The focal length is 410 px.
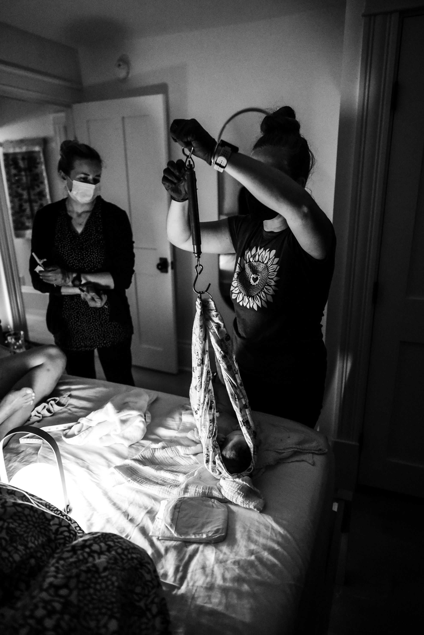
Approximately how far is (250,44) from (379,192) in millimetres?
1438

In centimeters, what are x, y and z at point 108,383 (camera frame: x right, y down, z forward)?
(-44, 28, 174)

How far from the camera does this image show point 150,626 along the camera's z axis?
0.60 meters

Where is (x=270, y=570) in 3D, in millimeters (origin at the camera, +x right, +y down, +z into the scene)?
(120, 519, 846)

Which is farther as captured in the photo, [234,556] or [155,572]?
[234,556]

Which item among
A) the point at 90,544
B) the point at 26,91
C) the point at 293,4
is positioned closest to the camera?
the point at 90,544

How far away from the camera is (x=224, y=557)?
2.88 ft

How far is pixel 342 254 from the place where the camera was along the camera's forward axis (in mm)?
1778

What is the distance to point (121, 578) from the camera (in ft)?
1.99

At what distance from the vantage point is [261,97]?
8.21 ft

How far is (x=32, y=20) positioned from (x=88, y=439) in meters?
2.44

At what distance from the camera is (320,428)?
217 cm

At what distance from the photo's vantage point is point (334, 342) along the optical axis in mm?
1897

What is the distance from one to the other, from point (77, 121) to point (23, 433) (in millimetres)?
2482

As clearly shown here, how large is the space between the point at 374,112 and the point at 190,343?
2150mm

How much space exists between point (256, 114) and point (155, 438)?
2.06 m

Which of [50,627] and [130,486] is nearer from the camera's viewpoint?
[50,627]

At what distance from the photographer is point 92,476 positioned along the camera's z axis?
45.7 inches

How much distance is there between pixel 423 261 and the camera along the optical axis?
1702 millimetres

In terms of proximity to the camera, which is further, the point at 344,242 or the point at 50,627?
the point at 344,242

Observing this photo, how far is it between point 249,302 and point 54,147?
321 cm

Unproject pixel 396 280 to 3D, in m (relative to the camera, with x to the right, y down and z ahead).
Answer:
(0.78, -0.16, 1.75)

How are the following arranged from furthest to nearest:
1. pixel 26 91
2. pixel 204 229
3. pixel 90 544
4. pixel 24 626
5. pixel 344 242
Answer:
pixel 26 91
pixel 344 242
pixel 204 229
pixel 90 544
pixel 24 626
